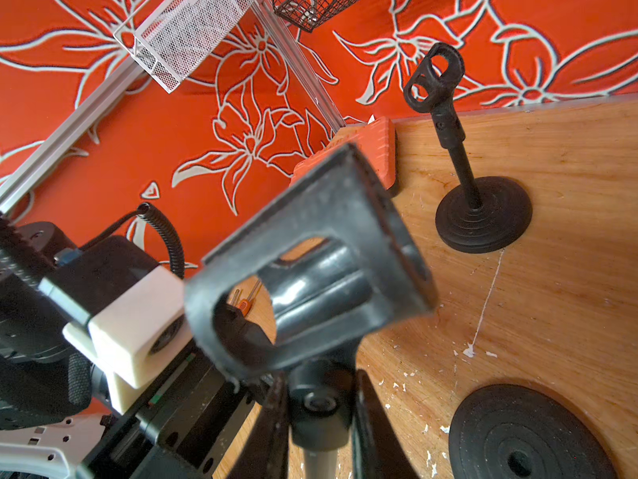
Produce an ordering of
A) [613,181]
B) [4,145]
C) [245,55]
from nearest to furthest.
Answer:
1. [613,181]
2. [4,145]
3. [245,55]

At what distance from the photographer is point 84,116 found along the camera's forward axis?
51.4cm

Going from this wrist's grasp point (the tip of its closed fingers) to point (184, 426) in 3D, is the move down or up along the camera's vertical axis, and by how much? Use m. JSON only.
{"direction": "down", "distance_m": 0.041}

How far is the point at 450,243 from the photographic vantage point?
0.368m

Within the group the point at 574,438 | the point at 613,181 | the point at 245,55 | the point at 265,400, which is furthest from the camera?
the point at 245,55

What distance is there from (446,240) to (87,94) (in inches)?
27.55

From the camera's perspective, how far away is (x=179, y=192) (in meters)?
0.653

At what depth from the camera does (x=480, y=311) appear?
0.308 meters

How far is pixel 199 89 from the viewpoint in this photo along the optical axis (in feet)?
2.054

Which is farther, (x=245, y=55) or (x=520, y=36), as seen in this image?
(x=245, y=55)

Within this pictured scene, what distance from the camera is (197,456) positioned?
15.3 centimetres

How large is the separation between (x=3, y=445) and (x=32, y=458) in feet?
0.105

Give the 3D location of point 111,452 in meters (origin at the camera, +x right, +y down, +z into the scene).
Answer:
(-0.099, 0.095, 0.132)

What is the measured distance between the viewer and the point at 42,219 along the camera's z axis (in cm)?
53.1

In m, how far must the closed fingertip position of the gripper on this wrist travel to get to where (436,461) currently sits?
0.251

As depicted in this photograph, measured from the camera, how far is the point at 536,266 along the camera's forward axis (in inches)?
11.69

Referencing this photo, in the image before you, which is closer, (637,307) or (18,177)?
(637,307)

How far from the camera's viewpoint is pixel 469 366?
0.286 meters

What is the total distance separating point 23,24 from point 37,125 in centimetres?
15.4

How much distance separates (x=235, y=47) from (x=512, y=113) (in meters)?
0.614

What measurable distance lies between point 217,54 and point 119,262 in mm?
688

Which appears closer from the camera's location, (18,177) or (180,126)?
(18,177)

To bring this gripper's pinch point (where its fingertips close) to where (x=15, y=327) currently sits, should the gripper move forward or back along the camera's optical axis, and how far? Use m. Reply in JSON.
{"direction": "forward", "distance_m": 0.054}

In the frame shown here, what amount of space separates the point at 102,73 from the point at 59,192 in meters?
0.237

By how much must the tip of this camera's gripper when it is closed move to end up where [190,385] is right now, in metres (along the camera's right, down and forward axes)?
(-0.071, 0.025, 0.050)

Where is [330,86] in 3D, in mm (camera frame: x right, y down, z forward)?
(32, -399, 743)

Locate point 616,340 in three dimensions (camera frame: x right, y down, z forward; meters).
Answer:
(0.259, 0.082, 0.231)
